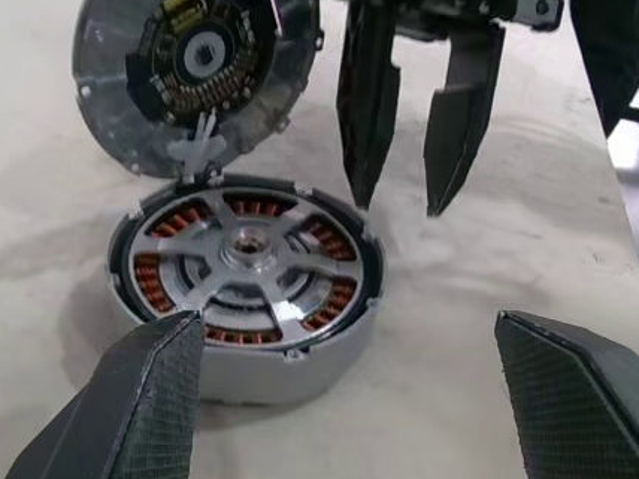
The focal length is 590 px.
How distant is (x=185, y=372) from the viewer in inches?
3.61

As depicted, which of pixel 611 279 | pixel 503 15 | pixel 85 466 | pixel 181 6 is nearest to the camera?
pixel 85 466

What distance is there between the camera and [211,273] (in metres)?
0.192

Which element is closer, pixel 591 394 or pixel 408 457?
pixel 591 394

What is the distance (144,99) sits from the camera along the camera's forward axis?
0.616 ft

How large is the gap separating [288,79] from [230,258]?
0.067 m

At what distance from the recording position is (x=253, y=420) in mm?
181

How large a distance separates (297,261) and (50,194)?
4.87 inches

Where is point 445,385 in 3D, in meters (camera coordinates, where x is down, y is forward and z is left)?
(0.051, 0.204, -0.044)

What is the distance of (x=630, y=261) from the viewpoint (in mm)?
283

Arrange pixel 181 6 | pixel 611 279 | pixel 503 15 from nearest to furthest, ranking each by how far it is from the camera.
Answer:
pixel 181 6
pixel 503 15
pixel 611 279

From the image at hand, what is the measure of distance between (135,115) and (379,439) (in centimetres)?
12.9

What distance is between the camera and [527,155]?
1.146 ft

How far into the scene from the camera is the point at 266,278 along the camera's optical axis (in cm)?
19.3

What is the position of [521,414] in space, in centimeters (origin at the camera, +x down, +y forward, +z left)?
(2.9, 9.6, -3.3)

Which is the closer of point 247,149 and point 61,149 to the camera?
point 247,149

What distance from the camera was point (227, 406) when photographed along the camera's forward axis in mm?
183

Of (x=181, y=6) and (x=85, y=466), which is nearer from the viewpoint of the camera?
(x=85, y=466)

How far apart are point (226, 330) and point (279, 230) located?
0.048 meters

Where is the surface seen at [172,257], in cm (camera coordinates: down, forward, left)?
(0.6, 19.5, 4.9)

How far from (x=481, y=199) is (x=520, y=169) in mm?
47

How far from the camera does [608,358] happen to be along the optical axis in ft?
0.254
